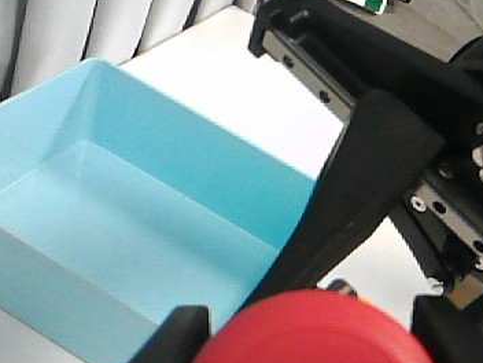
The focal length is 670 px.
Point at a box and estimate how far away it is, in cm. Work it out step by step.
Location: (88, 202)
Edges: (19, 317), (159, 94)
Size in pixels = √((159 − 19)² + (317 − 94)²) = 263 px
Physical size ≈ 24.7 cm
Depth = focal length × physical size / size in pixels = 670 × 24.7 / 263 = 62.9 cm
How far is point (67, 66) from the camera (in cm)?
72.4
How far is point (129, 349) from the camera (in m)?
0.49
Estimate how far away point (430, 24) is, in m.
1.27
